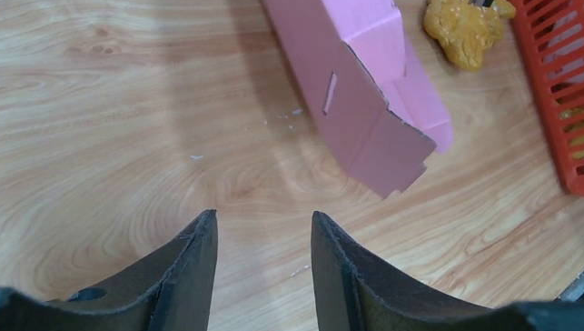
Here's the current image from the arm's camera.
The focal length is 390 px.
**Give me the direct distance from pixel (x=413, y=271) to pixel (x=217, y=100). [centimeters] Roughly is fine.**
17 centimeters

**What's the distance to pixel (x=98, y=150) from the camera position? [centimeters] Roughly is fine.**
19 centimeters

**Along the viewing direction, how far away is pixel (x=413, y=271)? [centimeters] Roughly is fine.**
27 centimeters

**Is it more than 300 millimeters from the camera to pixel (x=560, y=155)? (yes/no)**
yes

